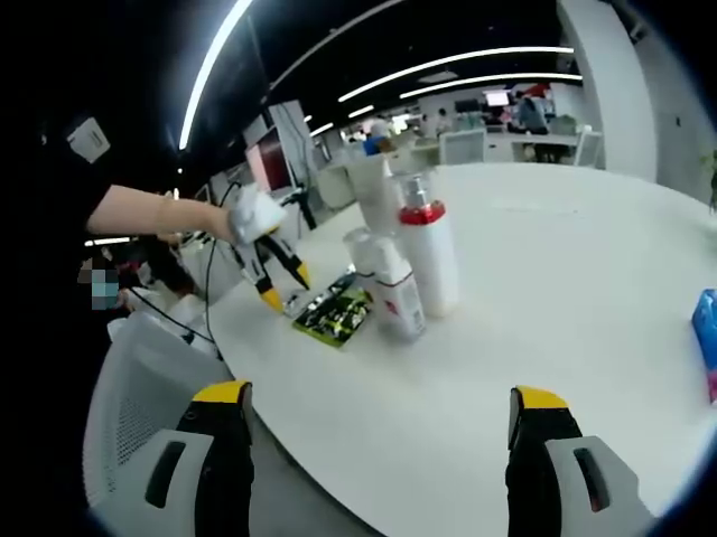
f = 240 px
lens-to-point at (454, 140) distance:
59 in.
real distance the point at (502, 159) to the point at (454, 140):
28 in.
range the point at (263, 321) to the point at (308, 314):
4 in.
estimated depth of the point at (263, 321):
15 in.
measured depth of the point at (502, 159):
72 in.
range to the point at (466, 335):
9 in.
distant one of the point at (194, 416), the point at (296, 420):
The point at (296, 420).
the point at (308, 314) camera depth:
14 in.
